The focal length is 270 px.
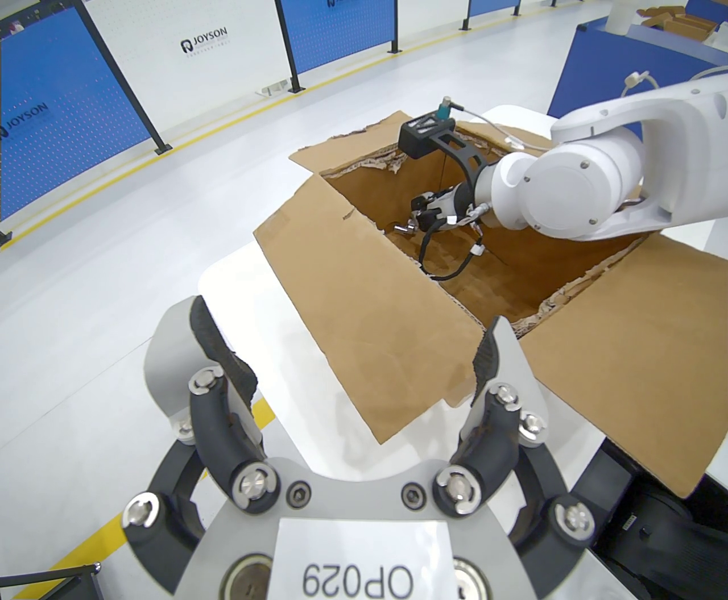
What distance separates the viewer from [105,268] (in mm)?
1465

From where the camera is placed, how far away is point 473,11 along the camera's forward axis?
347.3cm

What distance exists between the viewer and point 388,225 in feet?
1.581

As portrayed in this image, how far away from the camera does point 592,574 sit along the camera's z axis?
53.1 centimetres

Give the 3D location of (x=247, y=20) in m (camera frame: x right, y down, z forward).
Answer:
(-0.858, -2.318, 2.042)

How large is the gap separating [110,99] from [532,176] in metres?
2.861

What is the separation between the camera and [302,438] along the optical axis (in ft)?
1.043

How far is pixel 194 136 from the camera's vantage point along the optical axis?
2.277m

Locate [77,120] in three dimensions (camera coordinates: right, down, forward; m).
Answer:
(-1.982, -1.331, 1.755)

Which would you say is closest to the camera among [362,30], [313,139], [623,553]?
[623,553]

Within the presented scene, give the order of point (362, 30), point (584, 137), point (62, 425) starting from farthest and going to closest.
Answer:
1. point (362, 30)
2. point (62, 425)
3. point (584, 137)

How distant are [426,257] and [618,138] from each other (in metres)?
0.284

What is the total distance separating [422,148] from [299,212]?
0.165m

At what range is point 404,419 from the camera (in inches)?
7.88

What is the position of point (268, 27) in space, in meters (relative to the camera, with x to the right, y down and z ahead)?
(-0.724, -2.370, 2.162)

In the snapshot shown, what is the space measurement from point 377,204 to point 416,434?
33.8 cm

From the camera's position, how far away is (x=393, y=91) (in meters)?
2.383

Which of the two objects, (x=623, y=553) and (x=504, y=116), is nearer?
(x=623, y=553)

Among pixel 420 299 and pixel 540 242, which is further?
pixel 540 242

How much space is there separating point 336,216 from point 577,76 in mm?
1107

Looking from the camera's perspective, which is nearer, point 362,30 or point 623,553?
point 623,553

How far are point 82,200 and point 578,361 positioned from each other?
292.7 cm

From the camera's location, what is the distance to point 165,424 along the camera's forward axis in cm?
97.3
